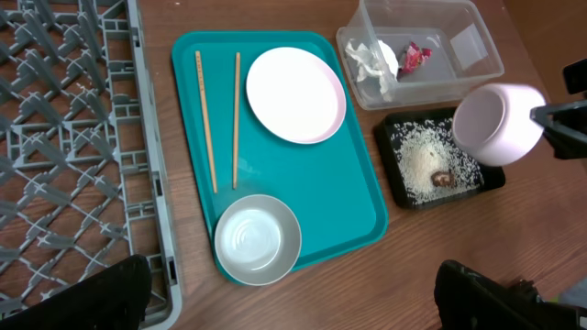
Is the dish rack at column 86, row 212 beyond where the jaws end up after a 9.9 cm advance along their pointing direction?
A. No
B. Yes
B
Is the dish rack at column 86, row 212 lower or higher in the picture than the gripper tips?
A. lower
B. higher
B
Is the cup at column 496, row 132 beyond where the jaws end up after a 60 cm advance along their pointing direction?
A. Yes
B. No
B
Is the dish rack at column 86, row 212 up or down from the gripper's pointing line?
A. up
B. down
B
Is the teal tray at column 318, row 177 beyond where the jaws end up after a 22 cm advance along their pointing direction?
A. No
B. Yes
B
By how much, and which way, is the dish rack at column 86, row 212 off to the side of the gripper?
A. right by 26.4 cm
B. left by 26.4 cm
B
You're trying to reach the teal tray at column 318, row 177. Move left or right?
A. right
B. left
A
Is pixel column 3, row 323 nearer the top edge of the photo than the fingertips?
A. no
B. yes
A
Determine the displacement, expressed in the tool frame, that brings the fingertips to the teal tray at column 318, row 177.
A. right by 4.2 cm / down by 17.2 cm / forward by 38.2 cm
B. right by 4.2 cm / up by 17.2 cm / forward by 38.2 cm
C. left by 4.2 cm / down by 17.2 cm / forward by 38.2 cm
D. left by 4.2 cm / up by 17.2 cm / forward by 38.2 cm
A
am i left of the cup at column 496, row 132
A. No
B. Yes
B
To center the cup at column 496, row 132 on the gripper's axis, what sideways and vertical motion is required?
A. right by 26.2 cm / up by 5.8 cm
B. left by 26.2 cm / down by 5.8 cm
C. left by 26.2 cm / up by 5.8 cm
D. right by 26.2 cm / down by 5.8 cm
D
